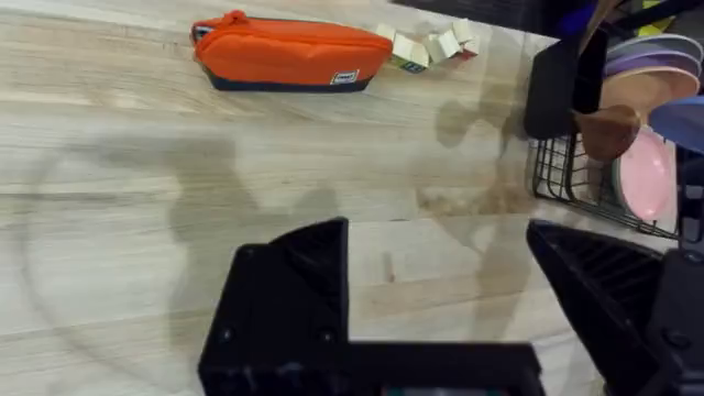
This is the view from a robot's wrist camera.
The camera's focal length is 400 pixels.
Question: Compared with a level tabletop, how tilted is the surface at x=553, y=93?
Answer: 79°.

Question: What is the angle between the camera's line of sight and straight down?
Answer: 26°.

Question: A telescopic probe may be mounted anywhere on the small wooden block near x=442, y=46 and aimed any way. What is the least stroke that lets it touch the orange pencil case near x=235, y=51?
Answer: 10.3 centimetres.

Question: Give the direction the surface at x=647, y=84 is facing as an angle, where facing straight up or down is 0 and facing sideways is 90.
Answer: 73°.

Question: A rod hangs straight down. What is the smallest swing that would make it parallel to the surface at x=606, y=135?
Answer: 11°.

